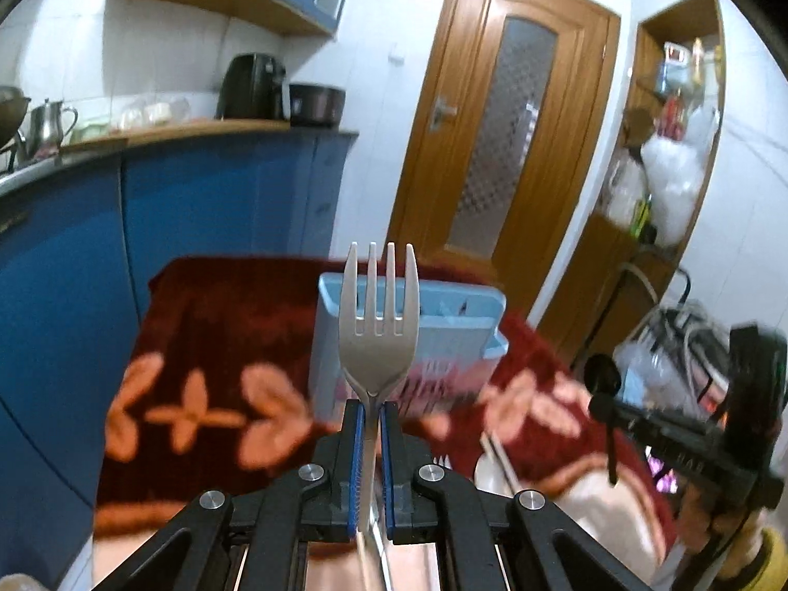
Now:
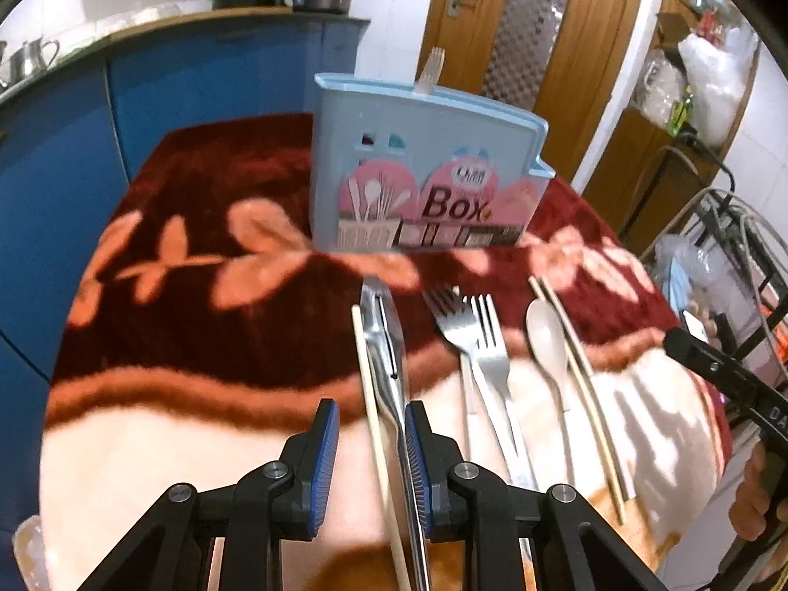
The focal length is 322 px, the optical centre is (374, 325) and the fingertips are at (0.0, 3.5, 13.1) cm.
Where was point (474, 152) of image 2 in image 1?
[440, 353]
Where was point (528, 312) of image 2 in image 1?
[476, 468]
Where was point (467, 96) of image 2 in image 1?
[438, 289]
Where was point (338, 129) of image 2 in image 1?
[337, 341]
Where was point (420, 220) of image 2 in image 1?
[397, 398]
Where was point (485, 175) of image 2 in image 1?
[448, 365]
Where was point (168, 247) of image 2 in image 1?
[192, 398]
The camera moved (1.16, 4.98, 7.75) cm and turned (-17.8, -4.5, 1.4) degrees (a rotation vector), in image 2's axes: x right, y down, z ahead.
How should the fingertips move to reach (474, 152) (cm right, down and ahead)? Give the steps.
In image 1: (440, 353)
Lens distortion: too large to triangulate
Depth by eye ≈ 17.7 cm
Right of the camera ≈ 6.4 cm
Down from the camera ≈ -11.1 cm
From the fingertips = (right, down, depth) - fingertips = (6.4, -11.1, 17.7) - (0.0, 3.5, 13.1) = (6.4, -14.6, 4.6) cm
Is that point where the fingertips would close? no
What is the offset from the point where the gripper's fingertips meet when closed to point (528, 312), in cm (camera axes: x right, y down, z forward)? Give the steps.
In image 1: (476, 468)
Lens distortion: too large to triangulate
Depth by eye ≈ 19.8 cm
Right of the camera ≈ 10.3 cm
Down from the camera ≈ -0.9 cm
From the fingertips = (right, down, depth) - fingertips = (10.3, -0.9, 19.8) - (0.0, 3.5, 13.1) = (10.3, -4.4, 6.7) cm
Is that point where the fingertips would close? no
